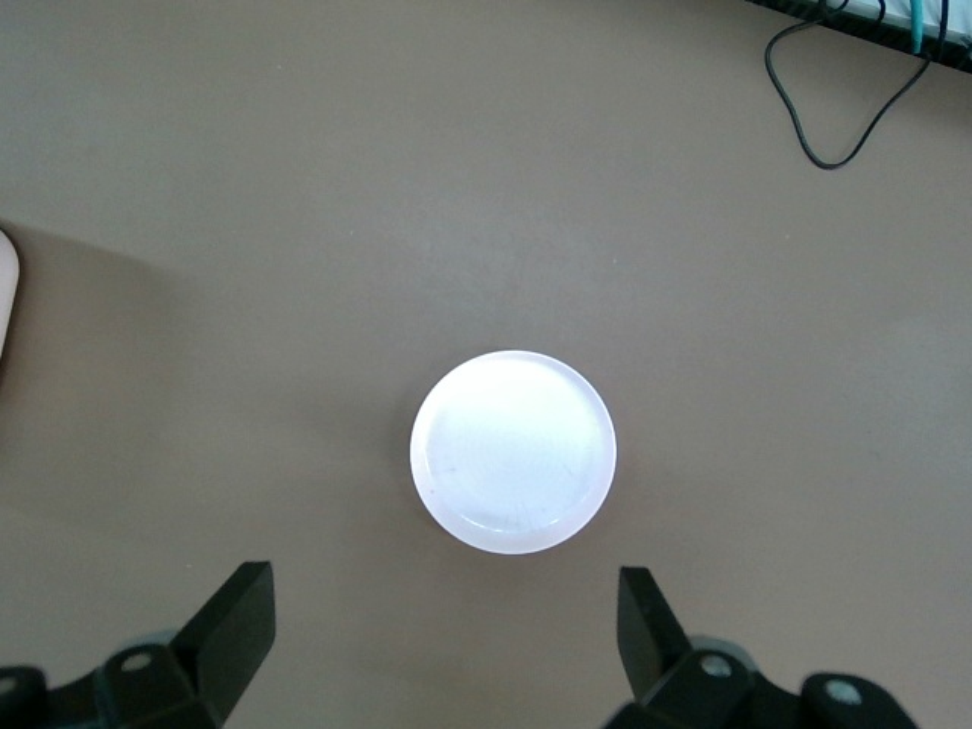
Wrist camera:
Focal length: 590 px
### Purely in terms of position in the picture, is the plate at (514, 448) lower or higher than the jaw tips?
The plate at (514, 448) is higher in the picture.

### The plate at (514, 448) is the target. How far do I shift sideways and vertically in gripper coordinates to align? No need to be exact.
You'd move 36 millimetres to the right and 59 millimetres down.

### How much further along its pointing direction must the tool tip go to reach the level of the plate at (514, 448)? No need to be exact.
371 millimetres forward.

